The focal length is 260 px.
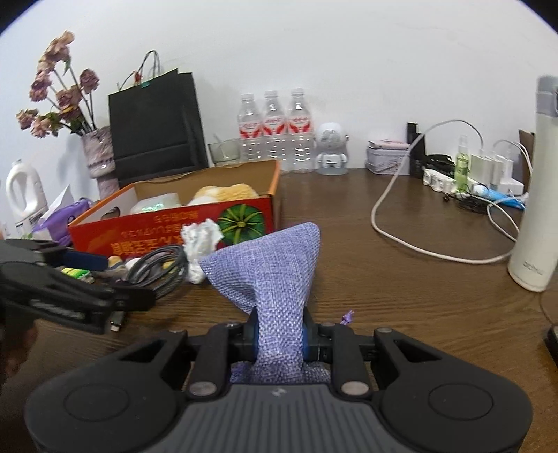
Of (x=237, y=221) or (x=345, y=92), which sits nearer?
(x=237, y=221)

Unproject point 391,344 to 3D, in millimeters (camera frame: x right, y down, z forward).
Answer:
(37, 31, 78)

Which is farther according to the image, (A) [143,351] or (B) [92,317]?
(B) [92,317]

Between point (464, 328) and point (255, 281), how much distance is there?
18.4cm

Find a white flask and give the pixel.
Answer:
[532, 195]

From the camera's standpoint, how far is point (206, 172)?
0.487 metres

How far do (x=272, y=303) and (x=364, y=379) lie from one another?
67 mm

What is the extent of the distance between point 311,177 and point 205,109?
1.185 ft

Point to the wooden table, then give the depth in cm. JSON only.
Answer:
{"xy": [401, 289], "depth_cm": 23.3}

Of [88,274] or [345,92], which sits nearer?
[88,274]

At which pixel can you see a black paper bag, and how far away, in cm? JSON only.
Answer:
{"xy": [153, 122], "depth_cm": 55.5}

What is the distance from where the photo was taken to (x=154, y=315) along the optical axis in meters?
0.234

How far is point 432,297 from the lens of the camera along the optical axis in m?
0.216

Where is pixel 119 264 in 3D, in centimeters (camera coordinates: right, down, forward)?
(-20.8, 1.8, 28.9)

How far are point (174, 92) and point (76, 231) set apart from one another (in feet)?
1.382

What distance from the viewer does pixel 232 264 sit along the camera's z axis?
0.153 m

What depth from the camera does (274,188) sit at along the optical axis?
30.3 cm

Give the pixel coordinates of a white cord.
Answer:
(374,214)

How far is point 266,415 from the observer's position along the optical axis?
0.156 ft

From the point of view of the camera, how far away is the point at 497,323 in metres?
0.169

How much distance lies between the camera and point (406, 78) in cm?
52.6

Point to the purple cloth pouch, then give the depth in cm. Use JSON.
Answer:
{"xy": [267, 268], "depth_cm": 14.1}
